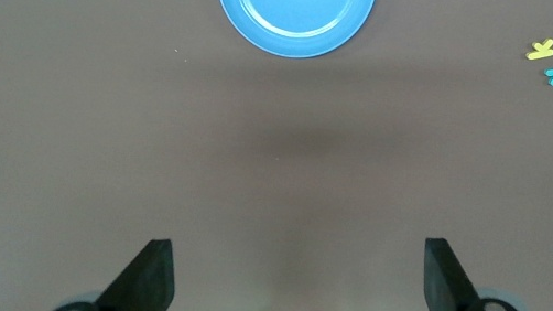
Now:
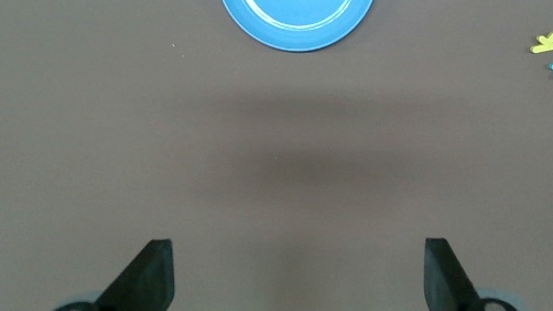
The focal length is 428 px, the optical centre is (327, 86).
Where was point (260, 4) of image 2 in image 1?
[261, 12]
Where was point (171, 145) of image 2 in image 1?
[175, 146]
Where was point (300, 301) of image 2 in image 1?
[300, 293]
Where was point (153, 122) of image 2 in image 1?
[157, 125]
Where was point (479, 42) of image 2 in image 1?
[476, 48]
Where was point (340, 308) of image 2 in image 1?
[339, 299]
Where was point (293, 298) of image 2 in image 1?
[294, 290]
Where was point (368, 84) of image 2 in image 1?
[366, 89]
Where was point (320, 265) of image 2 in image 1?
[319, 260]
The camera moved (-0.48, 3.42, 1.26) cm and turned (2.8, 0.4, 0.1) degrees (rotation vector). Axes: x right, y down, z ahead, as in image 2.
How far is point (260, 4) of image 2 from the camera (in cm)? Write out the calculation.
Same point in image 1: (261, 12)
Lens distortion: small
Without the rotation = (261, 12) rotated by (-2.8, -0.4, -0.1) degrees = (258, 33)
Shift in y = 33 - 4 = 29 px
Pixels from centre = 33 - 86 = -53 px
Depth = (focal length × move down - pixels from centre × move ahead) / shift = (428 × 3.42 - (-53) × 1.26) / 29 = (1463.76 - (-66.78)) / 29 = 1530.54 / 29 = 52.8 cm
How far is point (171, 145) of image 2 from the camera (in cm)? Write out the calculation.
Same point in image 1: (175, 146)
Lens distortion: small
Without the rotation = (175, 146) rotated by (-2.8, -0.4, -0.1) degrees = (170, 168)
Shift in y = 168 - 145 = 23 px
Pixels from centre = 168 - 86 = 82 px
Depth = (focal length × move down - pixels from centre × move ahead) / shift = (428 × 3.42 - 82 × 1.26) / 23 = (1463.76 - 103.32) / 23 = 1360.44 / 23 = 59.1 cm
